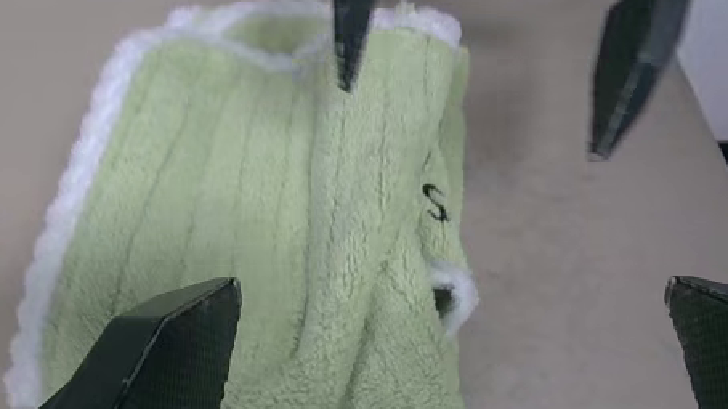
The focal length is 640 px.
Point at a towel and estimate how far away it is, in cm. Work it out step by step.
Position in the image: (268, 271)
Endpoints: (54, 199), (462, 245)
Size in pixels = sqrt((462 - 54)^2 + (245 - 199)^2) = 411 px
Actual size ≈ 12.9 cm
Distance from the camera = focal length * actual size / size in pixels = 640 * 12.9 / 411 = 20.1 cm
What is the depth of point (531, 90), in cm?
25.1
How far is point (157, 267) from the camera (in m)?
0.186
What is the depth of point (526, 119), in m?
0.243
